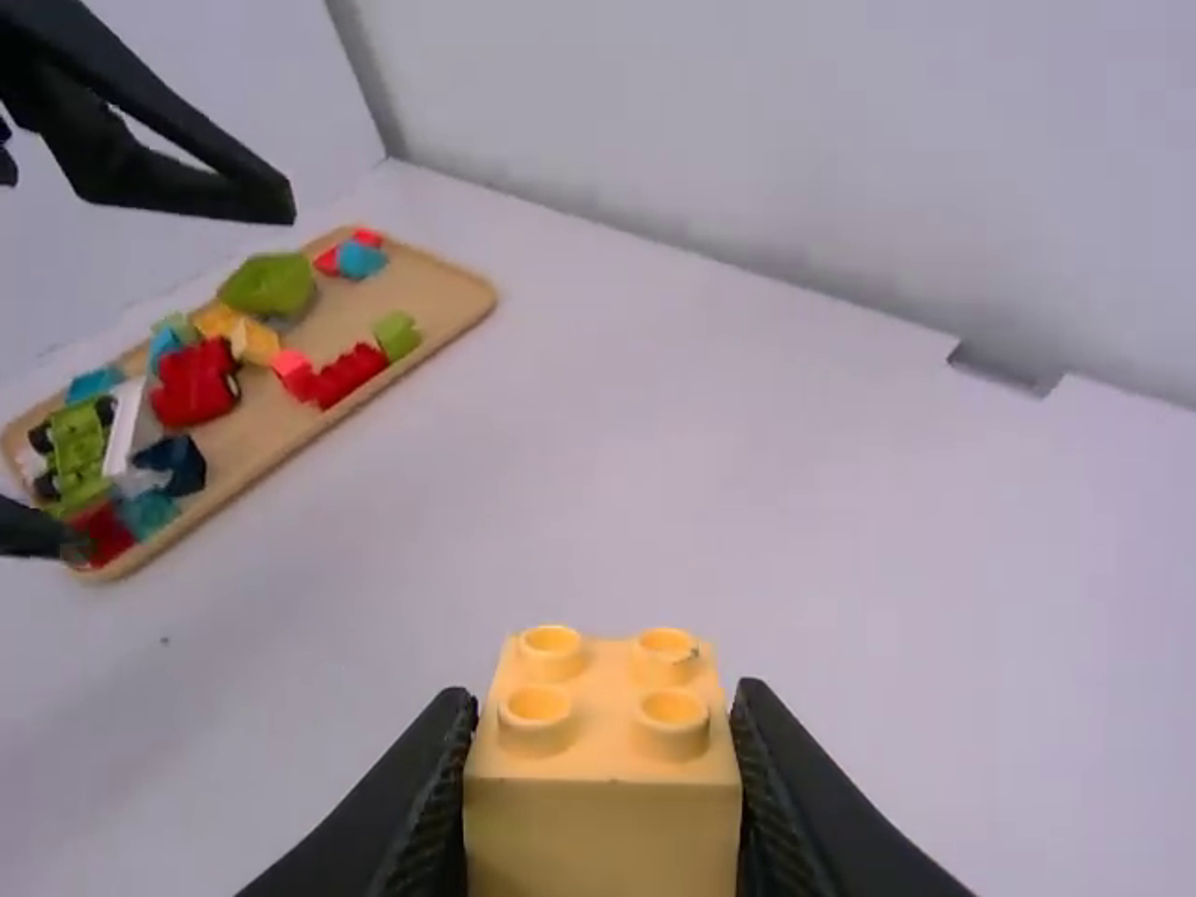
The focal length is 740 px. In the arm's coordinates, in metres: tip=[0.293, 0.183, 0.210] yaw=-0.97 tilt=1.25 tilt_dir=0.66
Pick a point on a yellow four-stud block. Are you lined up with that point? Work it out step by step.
Yellow four-stud block: pixel (602, 830)
Going straight down, the gripper lands at: (605, 725)
Error right in the picture ≈ 0.000 m
Error up in the picture ≈ -0.014 m
Picture right, in the arm's axes = (cos(yaw), sin(yaw)) = (cos(-0.97), sin(-0.97)) = (0.565, -0.825)
Picture up, in the arm's axes = (-sin(yaw), cos(yaw)) = (0.825, 0.565)
Move = error right × picture right + error up × picture up = 0.000 × (0.565, -0.825) + (-0.014) × (0.825, 0.565) = (-0.012, -0.008) m
Target = tip + move = (0.293, 0.183) + (-0.012, -0.008) = (0.281, 0.175) m
Distance to move = √((-0.012)² + (-0.008)²) = 0.014 m
Lined up (within 0.02 m)? 0.014 < 0.02, so yes
